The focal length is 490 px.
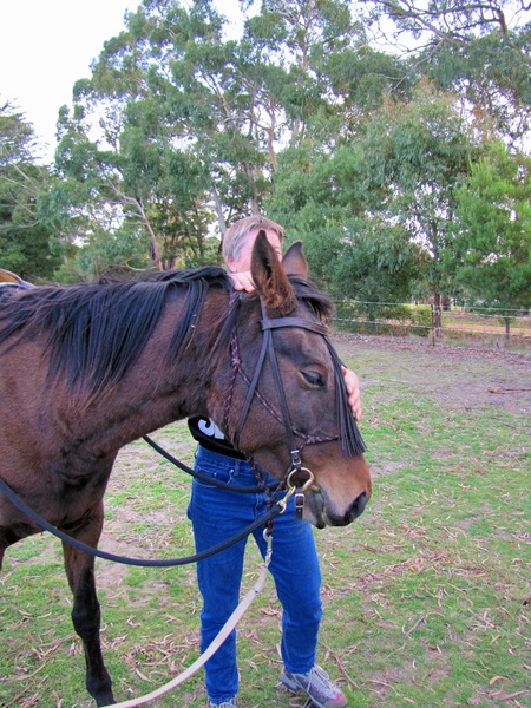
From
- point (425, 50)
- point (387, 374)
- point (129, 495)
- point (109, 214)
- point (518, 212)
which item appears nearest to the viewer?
point (129, 495)

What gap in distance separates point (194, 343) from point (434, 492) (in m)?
3.83

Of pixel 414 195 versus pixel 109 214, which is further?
pixel 109 214

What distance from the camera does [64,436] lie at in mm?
1809

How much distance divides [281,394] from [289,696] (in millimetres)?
1830

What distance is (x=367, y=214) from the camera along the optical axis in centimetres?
1741

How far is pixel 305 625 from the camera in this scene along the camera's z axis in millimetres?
2301

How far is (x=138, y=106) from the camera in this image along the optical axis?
26.5 meters

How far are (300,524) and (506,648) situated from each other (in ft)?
5.35

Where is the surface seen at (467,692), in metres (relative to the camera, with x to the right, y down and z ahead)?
(1.02, 1.71, 2.50)

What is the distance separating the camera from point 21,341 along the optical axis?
74.6 inches

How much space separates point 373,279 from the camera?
17.2 m

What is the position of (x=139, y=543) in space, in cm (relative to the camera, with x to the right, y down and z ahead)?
(-99, 149, 389)

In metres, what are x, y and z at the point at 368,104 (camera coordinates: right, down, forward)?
(4.77, -11.52, 22.83)

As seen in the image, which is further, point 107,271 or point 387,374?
point 387,374

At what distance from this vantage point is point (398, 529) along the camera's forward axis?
411 centimetres

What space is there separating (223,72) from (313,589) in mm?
29268

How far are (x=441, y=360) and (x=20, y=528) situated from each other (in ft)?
38.4

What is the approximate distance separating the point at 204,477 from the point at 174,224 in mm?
32583

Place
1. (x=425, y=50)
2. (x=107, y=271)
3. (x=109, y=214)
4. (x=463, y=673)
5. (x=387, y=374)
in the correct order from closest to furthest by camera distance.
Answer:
(x=107, y=271) → (x=463, y=673) → (x=387, y=374) → (x=425, y=50) → (x=109, y=214)

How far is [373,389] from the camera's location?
8.92 meters

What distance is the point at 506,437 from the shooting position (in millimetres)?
6426

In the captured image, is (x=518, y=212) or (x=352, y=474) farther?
(x=518, y=212)
